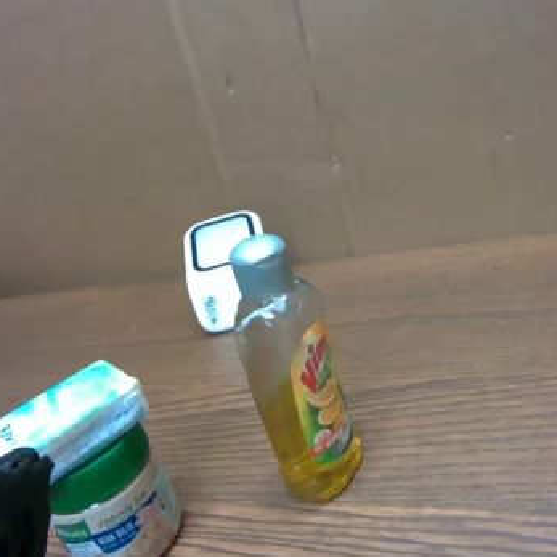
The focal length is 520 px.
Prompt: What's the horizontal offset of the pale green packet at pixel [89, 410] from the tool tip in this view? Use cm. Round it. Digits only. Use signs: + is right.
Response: -12

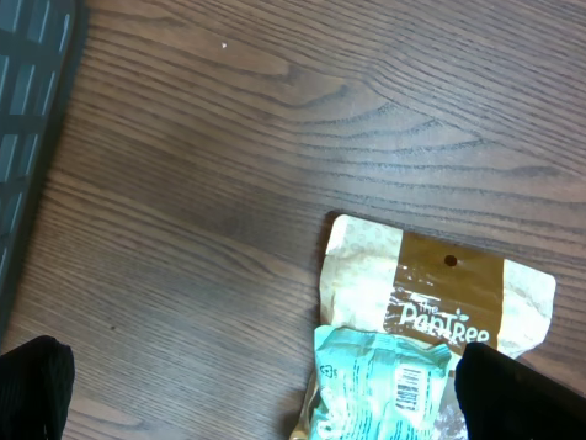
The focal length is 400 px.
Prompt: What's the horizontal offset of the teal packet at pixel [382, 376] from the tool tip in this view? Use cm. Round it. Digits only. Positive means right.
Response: 7

